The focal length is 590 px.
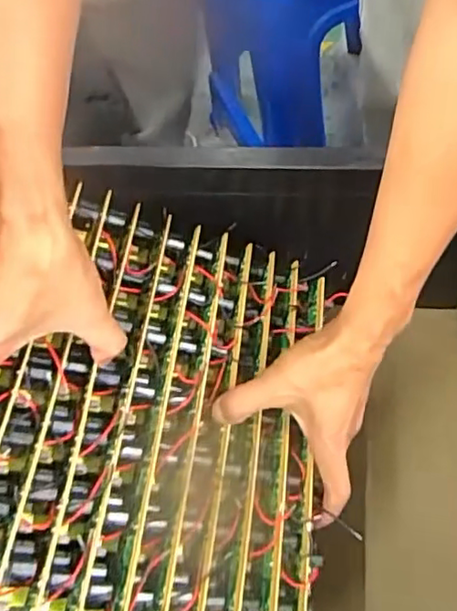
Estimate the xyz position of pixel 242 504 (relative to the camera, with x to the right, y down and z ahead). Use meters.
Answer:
(0.015, 0.129, 0.436)

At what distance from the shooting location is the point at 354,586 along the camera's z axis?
1.730 feet

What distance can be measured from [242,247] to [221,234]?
2.1cm

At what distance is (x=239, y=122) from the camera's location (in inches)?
33.34

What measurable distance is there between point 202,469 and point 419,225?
0.221 metres

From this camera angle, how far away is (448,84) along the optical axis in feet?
0.885

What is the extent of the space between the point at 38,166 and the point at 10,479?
188 mm

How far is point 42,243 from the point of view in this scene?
356 millimetres

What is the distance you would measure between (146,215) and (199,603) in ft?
0.853

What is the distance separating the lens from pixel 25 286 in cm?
36.2

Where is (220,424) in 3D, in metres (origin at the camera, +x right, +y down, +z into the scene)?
(-0.001, 0.077, 0.438)

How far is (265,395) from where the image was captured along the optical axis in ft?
1.350

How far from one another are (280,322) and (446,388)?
1.150 ft

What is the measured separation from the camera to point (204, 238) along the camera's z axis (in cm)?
48.6

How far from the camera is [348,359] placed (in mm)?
391

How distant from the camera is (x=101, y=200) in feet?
1.517

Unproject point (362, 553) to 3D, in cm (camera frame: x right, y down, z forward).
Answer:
(11.9, 20.3, 53.4)

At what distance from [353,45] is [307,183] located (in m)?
0.743
